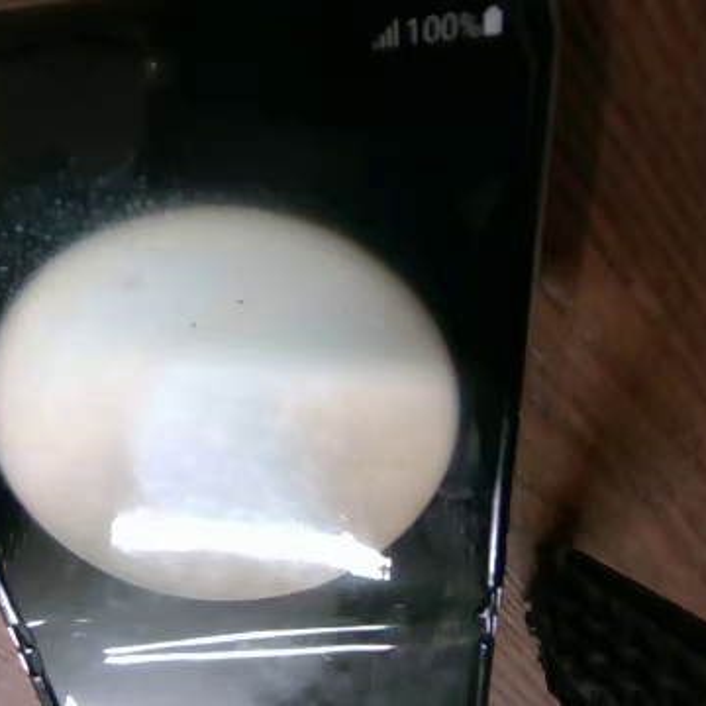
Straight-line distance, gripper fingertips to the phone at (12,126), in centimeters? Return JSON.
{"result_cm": 7}
